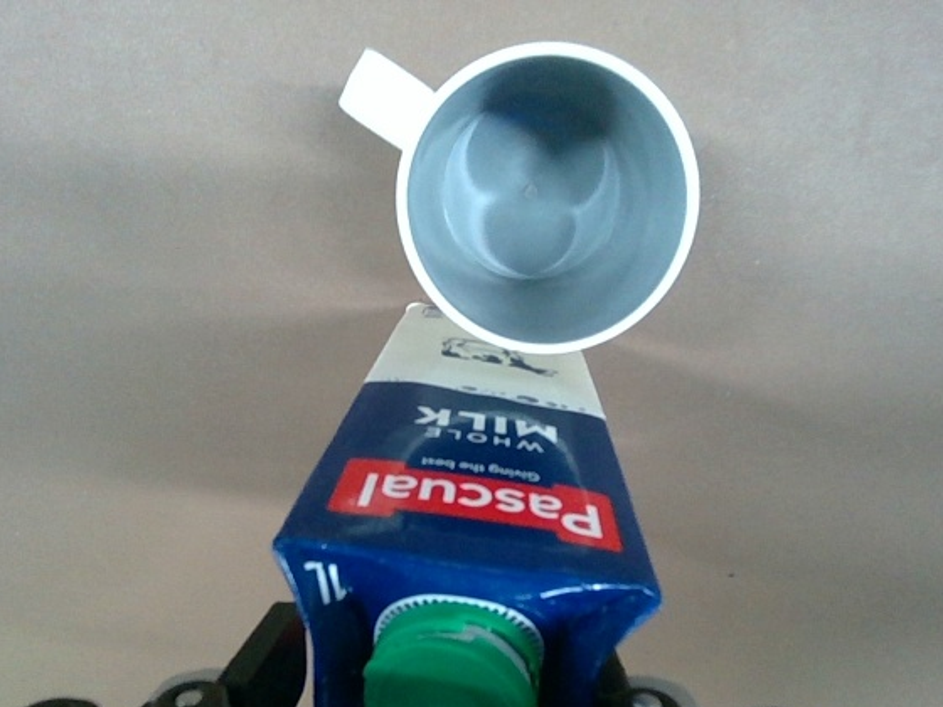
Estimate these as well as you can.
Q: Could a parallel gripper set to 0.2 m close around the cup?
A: yes
